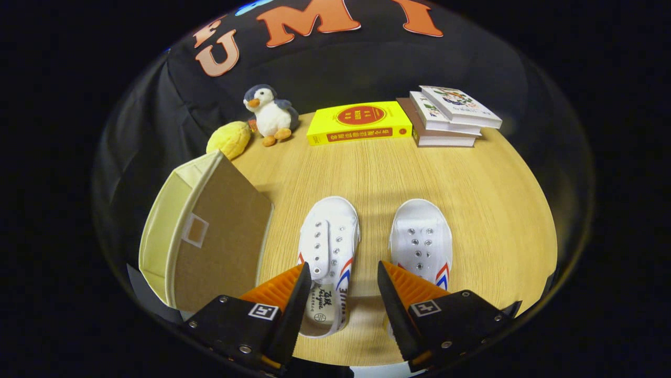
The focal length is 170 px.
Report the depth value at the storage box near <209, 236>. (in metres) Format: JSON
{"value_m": 0.172}
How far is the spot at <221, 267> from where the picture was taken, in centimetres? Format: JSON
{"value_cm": 17.8}
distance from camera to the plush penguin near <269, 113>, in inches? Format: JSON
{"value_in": 16.5}
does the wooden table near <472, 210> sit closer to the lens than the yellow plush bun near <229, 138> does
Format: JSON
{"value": true}
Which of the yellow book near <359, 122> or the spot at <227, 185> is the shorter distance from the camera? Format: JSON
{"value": "spot at <227, 185>"}
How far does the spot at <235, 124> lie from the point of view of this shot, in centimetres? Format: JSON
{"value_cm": 46.6}
